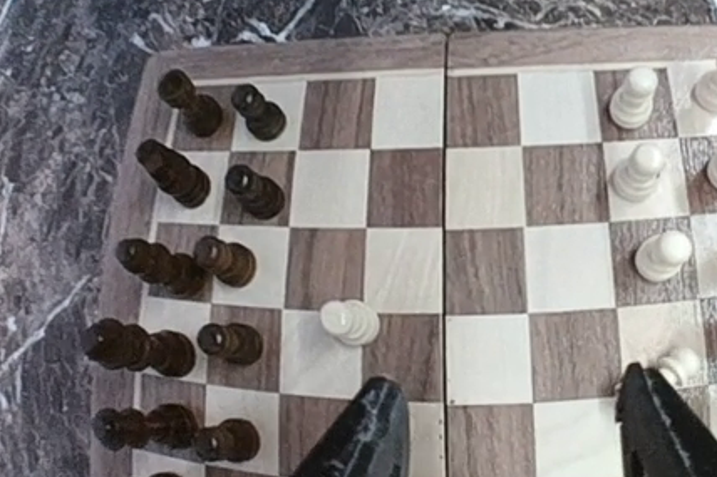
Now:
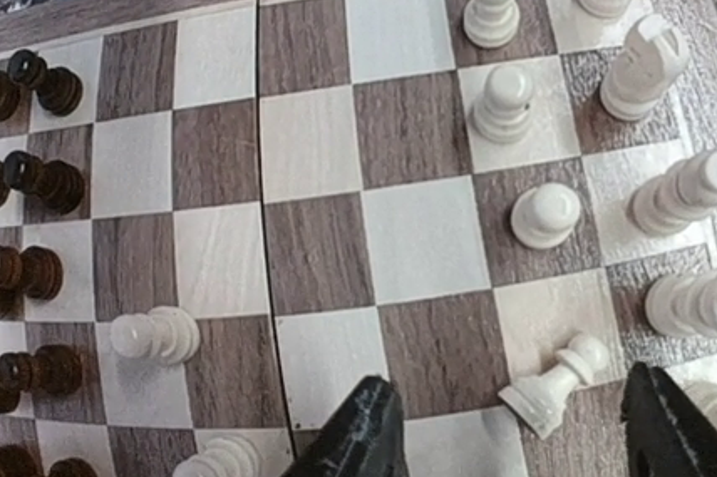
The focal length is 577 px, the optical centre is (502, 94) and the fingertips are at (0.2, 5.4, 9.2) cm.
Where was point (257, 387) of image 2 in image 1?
[422, 369]
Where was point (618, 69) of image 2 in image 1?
out of view
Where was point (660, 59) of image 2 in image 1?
out of view
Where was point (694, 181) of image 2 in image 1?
out of view
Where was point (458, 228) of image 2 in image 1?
[595, 261]
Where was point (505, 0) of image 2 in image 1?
[646, 95]
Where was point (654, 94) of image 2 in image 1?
out of view
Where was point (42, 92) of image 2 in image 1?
[253, 120]
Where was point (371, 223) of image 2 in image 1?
[529, 251]
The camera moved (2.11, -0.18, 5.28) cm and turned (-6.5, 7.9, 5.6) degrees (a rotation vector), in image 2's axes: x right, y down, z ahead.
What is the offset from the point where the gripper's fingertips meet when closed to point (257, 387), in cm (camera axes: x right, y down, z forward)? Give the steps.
Same point in image 1: (422, 369)
Lens distortion: too large to triangulate
Depth ≈ 12.7 cm
Right of the camera ≈ -6.4 cm
Down from the camera ≈ 7.6 cm
From the fingertips = (right, down, depth) − fingertips = (-6.4, 7.6, 12.7) − (0.2, 5.4, 9.2) = (-6.6, 2.2, 3.5) cm
Between the fingers? no
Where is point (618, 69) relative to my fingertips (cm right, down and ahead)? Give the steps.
Same point in image 1: out of view, so can't triangulate
Depth ≈ 14.5 cm
Right of the camera = (x − centre x) × depth / focal length = (618 − 502) × 14.5 / 577 = 2.9 cm
Down from the camera = (y − centre y) × depth / focal length = (69 − 94) × 14.5 / 577 = -0.6 cm
From the fingertips = (right, down, depth) − fingertips = (2.9, -0.6, 14.5) − (0.2, 5.4, 9.2) = (2.7, -6.0, 5.3) cm
Between the fingers? no
